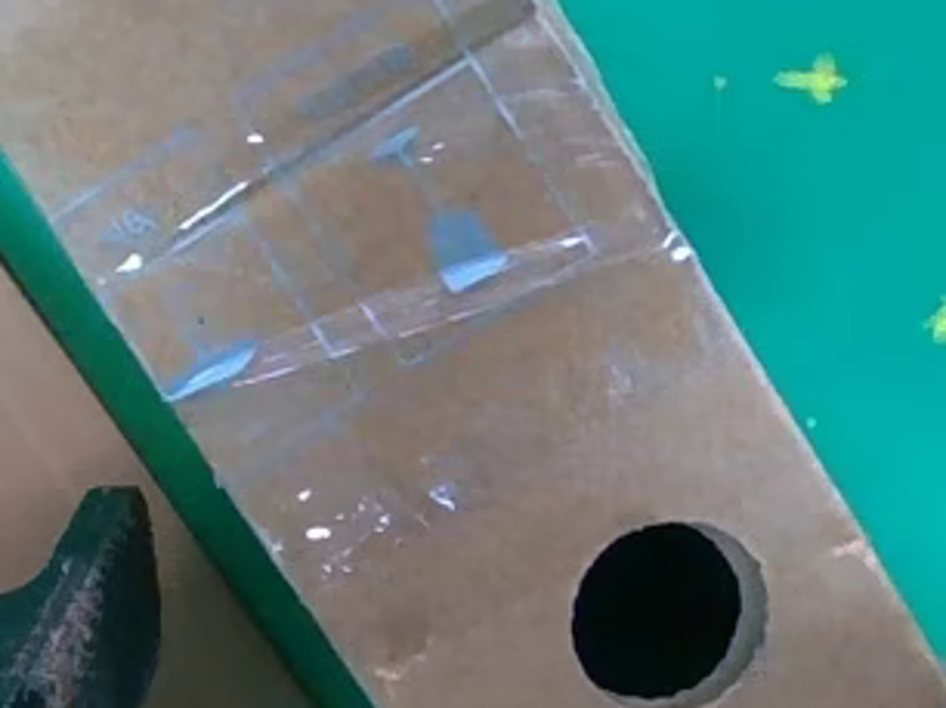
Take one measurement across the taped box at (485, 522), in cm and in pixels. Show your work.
Real size ~ 5.2 cm
Endpoints: (322, 626), (750, 354)
Size in pixels = sqrt((750 - 322)**2 + (626 - 354)**2) = 507 px
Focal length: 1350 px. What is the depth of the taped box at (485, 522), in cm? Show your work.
Distance = focal length * real size / size in pixels = 1350 * 5.2 / 507 = 13.8 cm
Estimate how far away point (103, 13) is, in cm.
13.2
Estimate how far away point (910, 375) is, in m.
0.39
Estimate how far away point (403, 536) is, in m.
0.14
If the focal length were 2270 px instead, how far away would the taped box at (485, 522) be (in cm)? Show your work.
Distance = focal length * real size / size in pixels = 2270 * 5.2 / 507 = 23.3 cm
